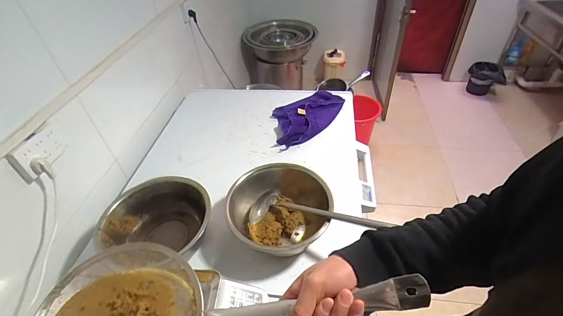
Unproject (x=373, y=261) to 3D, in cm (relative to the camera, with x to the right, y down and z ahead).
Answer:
(11.2, 12.6, 36.2)

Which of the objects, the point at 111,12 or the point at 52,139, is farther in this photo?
the point at 111,12

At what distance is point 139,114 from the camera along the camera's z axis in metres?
1.566

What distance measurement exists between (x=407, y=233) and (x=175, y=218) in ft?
2.451

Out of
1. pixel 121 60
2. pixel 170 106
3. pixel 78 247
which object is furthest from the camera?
pixel 170 106

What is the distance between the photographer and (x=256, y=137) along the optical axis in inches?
47.64

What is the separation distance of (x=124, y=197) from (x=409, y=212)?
5.450ft

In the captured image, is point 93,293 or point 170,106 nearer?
point 93,293

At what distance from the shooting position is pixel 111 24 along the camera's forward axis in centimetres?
146.2

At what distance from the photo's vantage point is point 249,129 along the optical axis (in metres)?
1.230

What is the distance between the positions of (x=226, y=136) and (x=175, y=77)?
549 mm

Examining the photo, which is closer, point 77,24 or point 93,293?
point 93,293

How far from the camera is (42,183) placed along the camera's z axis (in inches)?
32.04

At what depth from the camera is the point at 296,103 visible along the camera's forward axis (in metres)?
1.328

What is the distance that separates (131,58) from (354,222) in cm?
135.5

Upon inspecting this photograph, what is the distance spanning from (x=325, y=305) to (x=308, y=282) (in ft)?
0.100

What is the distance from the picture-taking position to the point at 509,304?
0.260 metres

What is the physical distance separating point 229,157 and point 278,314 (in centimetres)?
82.4

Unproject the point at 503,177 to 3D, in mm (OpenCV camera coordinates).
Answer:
(1556, 138, 2083)

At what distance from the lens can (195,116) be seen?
1.298 meters

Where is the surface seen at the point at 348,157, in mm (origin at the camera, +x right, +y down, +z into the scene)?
(260, -1, 1153)

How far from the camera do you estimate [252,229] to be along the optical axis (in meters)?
0.856

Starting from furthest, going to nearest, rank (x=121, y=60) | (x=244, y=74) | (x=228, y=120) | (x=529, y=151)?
(x=244, y=74) → (x=529, y=151) → (x=121, y=60) → (x=228, y=120)
